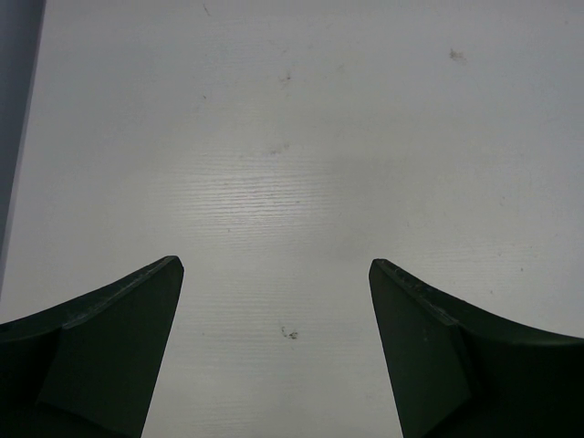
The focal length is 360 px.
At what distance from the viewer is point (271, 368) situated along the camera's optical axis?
32.7cm

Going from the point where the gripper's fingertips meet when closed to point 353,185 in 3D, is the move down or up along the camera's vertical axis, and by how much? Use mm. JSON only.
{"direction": "up", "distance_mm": 57}

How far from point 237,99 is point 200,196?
11.5cm

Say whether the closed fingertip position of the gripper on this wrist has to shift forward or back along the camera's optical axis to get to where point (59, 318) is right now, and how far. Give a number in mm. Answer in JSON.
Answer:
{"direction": "back", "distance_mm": 68}

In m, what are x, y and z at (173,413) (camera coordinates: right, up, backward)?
(-0.103, -0.170, -0.319)

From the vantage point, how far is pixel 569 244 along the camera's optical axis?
1.143ft

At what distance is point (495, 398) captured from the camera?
6.2cm

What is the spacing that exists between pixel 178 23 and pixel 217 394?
1.323 ft

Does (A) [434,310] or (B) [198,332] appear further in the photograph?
(B) [198,332]

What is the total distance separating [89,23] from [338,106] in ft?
1.00

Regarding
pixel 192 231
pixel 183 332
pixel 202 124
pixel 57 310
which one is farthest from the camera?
pixel 202 124

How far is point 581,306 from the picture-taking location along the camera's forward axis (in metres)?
0.34

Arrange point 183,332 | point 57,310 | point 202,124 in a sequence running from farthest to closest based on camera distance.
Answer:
point 202,124
point 183,332
point 57,310

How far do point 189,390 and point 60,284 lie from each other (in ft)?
0.54

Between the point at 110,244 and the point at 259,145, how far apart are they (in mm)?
180

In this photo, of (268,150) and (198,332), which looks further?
(268,150)

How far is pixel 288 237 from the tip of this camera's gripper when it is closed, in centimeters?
20.4

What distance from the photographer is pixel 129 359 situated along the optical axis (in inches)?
4.05

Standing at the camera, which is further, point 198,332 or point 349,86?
point 349,86

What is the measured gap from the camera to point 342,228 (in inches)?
13.96

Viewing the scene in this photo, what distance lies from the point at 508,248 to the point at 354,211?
15.6 cm

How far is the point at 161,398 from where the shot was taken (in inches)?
12.67

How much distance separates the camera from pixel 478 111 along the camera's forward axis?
0.38 meters

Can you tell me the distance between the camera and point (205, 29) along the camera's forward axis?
408 millimetres

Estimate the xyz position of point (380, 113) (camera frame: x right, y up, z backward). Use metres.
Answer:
(0.099, 0.120, -0.382)

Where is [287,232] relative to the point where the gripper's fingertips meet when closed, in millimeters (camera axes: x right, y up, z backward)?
(5, 10, -205)

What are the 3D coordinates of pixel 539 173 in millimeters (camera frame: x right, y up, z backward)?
(261, 53, -365)
